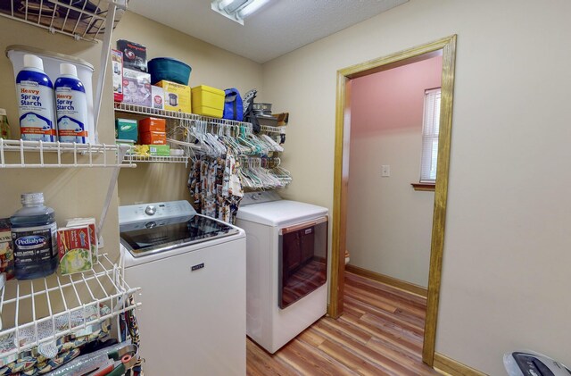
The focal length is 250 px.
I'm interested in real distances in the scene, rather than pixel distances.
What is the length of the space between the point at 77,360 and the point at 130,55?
1.68 meters

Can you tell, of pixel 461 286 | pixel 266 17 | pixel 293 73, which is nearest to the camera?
pixel 461 286

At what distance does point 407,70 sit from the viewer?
2.62 m

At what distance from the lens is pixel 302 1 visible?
1.68 metres

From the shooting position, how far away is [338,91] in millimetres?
2094

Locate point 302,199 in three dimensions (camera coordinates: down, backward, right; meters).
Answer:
(0.12, -2.48, 0.17)

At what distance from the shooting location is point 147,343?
3.76 feet

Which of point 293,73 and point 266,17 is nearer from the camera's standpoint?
point 266,17

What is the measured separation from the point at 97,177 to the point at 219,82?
1.76 metres

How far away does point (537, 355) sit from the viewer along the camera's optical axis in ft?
4.31

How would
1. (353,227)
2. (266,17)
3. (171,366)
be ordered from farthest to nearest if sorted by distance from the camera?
1. (353,227)
2. (266,17)
3. (171,366)

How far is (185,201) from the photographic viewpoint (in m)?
2.00

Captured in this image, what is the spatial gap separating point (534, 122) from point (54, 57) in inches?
81.4

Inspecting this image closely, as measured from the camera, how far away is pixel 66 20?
0.76 meters

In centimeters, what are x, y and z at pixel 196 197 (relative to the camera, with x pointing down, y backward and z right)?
(8, -203, -73)

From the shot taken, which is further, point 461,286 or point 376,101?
point 376,101

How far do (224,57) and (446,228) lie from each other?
237cm

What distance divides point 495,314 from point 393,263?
4.39ft

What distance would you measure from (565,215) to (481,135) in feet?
1.85

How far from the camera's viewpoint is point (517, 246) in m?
1.39

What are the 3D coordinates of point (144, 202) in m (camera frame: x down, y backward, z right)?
(0.11, -1.91, -1.09)

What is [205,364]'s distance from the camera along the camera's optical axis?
1.36 meters

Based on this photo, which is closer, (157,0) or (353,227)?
(157,0)
